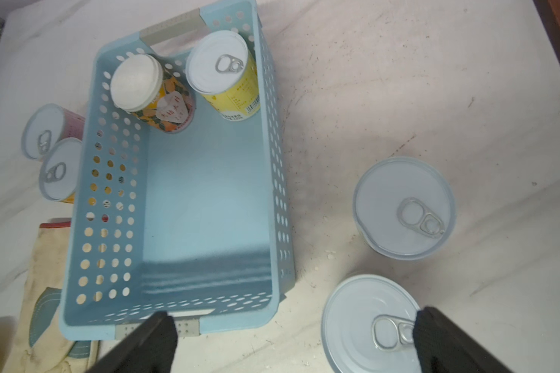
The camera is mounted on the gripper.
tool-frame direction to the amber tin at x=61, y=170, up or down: down
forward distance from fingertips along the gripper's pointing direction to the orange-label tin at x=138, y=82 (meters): 0.24
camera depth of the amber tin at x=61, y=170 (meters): 0.31
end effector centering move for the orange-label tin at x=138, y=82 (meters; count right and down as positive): (-0.18, -0.05)
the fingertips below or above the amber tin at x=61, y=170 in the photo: below
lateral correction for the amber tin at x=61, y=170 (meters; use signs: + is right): -0.29
